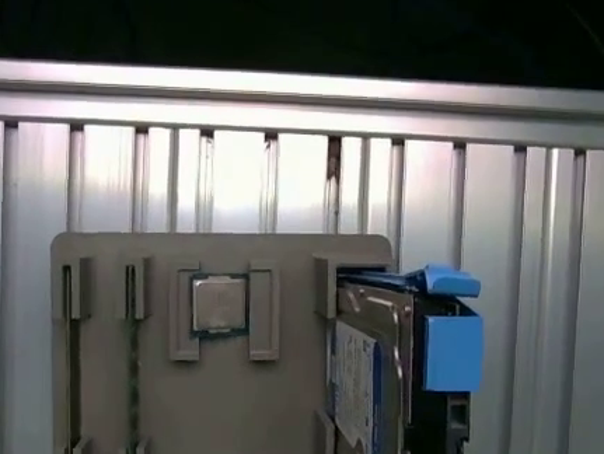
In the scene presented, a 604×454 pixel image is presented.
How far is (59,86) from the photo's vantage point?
0.34 m

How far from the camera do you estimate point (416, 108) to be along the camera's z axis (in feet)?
1.20

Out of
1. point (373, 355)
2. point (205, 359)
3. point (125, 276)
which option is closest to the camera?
point (373, 355)

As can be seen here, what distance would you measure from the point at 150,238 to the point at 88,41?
0.94 meters

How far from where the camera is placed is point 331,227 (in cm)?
35.7

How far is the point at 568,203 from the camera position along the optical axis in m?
0.38

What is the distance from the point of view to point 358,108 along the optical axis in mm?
361

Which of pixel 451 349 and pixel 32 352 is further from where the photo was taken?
pixel 32 352

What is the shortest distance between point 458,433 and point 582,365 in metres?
0.22

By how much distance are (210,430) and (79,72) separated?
0.23 m

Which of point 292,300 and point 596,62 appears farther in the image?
point 596,62

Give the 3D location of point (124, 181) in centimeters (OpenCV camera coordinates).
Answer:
(-11.0, -2.8, 33.9)

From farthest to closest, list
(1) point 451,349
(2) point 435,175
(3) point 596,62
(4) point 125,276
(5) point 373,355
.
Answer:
(3) point 596,62
(2) point 435,175
(4) point 125,276
(5) point 373,355
(1) point 451,349

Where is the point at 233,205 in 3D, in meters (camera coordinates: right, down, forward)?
(-0.043, -0.013, 0.347)

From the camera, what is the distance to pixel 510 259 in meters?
0.37

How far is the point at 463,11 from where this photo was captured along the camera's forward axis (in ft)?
4.00

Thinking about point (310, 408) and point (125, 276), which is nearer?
point (125, 276)

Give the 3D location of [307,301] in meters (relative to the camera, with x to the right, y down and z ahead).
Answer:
(0.003, 0.046, 0.340)

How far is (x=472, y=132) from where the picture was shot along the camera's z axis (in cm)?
36.9

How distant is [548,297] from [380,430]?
0.20 meters

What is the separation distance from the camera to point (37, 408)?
1.063ft

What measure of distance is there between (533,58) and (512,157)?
3.236ft

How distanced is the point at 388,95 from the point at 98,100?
0.592ft
